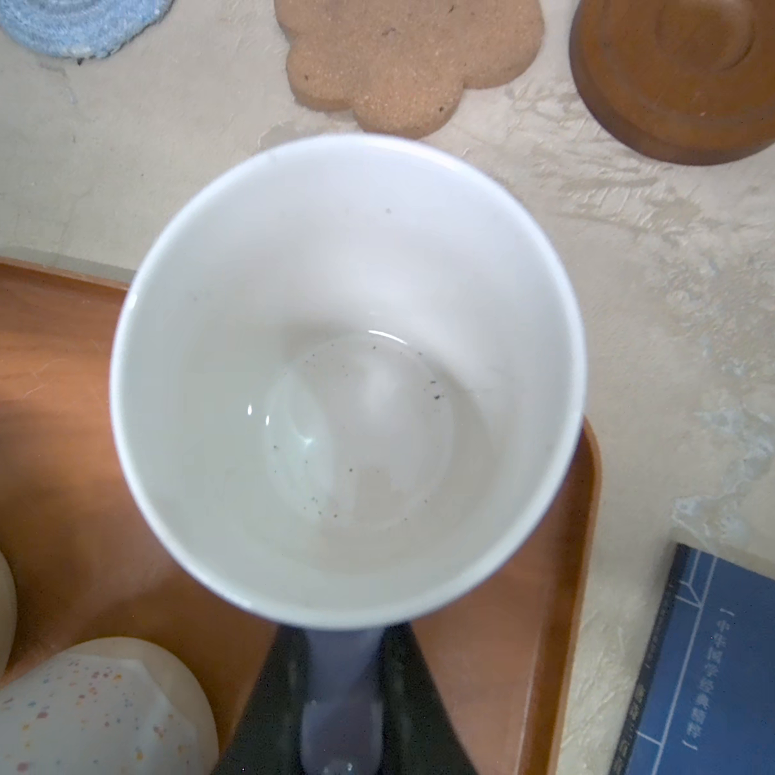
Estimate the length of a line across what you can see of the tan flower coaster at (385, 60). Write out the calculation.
Actual span ≈ 11.1 cm
Opposite edges: (287, 69), (526, 69)
Span in the image = 526 - 287 = 239 px
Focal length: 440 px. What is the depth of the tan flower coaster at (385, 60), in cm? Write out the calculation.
Depth = focal length · actual span / span in the image = 440 · 11.1 / 239 = 20.4 cm
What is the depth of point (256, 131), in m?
0.214
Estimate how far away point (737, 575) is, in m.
0.163
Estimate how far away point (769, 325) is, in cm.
18.2
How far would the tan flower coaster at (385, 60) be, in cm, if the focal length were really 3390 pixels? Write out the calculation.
Depth = focal length · actual span / span in the image = 3390 · 11.1 / 239 = 157.4 cm
